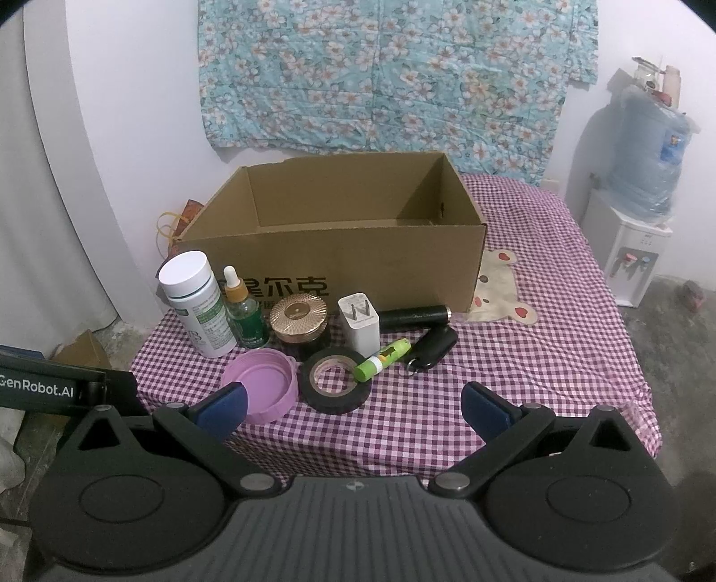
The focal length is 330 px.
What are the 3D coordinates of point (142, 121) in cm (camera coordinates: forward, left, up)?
(64.8, 57.3, 48.0)

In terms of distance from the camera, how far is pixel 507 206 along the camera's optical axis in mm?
514

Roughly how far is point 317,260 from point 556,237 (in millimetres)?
377

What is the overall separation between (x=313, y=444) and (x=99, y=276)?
942 millimetres

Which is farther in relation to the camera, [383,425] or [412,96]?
[412,96]

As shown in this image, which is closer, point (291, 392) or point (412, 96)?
point (291, 392)

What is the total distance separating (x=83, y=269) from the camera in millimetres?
763

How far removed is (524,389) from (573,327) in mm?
111

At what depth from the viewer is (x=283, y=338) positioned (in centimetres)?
26.7

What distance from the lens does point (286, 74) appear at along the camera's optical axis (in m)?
0.839

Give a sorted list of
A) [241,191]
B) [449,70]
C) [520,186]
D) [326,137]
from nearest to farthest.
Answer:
1. [241,191]
2. [520,186]
3. [449,70]
4. [326,137]

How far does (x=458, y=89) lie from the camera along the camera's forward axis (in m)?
0.811

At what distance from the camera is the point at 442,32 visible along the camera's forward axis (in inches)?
27.25

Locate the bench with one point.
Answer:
(560, 349)

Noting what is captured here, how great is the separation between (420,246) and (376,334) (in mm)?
82

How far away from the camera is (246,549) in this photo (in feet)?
0.121

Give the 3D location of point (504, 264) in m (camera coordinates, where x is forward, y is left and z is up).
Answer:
(0.380, -0.187, 0.044)

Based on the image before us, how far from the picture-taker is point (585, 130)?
796 millimetres
